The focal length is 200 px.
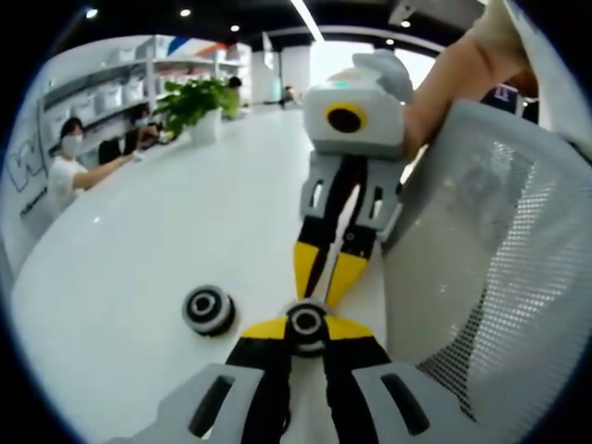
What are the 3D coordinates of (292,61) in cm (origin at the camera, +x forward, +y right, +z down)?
(358.6, -22.3, -411.0)

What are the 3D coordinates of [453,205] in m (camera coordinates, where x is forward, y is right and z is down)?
(0.159, 0.157, -0.023)

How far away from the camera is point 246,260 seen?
19.3cm

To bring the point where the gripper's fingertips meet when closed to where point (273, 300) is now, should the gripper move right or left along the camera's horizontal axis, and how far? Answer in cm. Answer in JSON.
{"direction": "left", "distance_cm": 2.7}

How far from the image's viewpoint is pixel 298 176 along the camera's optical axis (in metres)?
0.349

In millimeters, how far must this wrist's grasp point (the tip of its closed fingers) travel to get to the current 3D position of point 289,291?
50

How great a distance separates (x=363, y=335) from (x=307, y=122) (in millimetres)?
139

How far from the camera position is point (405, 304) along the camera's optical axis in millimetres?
172

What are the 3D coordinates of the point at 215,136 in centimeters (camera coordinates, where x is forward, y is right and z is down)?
(68.2, -35.1, -37.0)

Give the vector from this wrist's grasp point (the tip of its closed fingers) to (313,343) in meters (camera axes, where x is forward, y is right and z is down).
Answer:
(-0.006, 0.004, 0.015)

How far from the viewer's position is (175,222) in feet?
0.824

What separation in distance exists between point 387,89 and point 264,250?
0.606 feet

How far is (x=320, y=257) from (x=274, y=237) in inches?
3.30

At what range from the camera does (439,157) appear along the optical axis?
0.560ft

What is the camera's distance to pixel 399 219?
23.0 centimetres

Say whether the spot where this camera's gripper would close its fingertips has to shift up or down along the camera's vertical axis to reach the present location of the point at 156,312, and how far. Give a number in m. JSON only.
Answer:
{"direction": "down", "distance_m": 0.022}

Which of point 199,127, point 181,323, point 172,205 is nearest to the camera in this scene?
point 181,323

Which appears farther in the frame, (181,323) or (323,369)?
(181,323)

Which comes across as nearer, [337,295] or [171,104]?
[337,295]

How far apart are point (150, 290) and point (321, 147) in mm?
221

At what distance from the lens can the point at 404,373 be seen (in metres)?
0.052

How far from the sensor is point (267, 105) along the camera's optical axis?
5.517 feet

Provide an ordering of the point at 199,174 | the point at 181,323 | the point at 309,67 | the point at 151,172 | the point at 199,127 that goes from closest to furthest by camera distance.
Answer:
the point at 181,323, the point at 199,174, the point at 151,172, the point at 199,127, the point at 309,67

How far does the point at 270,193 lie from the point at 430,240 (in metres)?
0.233

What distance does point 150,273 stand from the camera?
0.571 ft

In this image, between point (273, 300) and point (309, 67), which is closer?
point (273, 300)

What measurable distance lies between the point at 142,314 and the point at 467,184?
0.349 m
